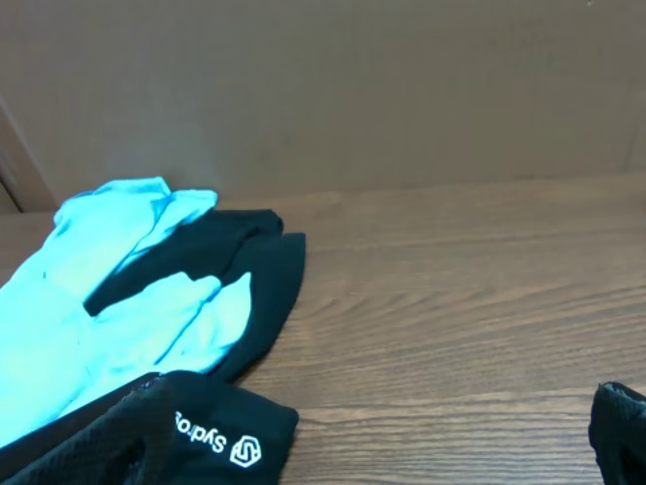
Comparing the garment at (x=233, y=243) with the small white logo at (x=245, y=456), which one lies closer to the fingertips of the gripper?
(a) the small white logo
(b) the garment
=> (a)
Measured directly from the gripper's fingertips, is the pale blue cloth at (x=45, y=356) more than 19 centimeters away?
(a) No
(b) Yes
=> (b)
